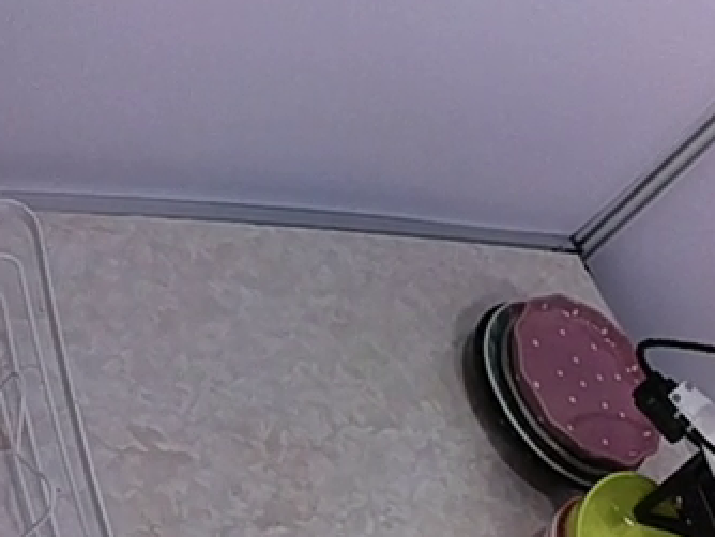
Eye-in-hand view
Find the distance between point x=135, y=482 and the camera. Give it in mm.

Around 463 mm.

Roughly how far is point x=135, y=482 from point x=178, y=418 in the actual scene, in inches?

Roughly 2.5 in in a straight line.

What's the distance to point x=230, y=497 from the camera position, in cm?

Its depth is about 49.5 cm.

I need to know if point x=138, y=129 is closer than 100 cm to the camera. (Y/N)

Y

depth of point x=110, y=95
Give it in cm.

The camera is 54.9 cm from point x=110, y=95.

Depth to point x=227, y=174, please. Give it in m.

Approximately 0.679 m.

